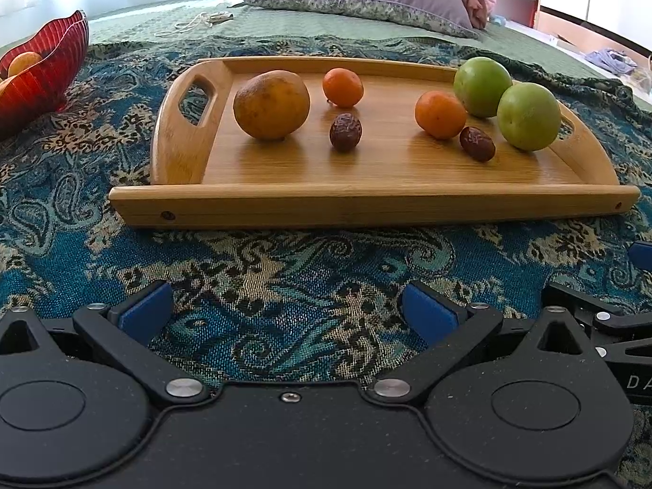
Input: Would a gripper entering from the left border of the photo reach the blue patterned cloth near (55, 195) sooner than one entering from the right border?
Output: yes
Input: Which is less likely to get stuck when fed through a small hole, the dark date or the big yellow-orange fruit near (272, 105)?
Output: the dark date
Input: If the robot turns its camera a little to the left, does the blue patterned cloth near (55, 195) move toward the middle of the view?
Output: yes
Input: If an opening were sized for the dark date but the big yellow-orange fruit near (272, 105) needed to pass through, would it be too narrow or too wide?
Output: too narrow
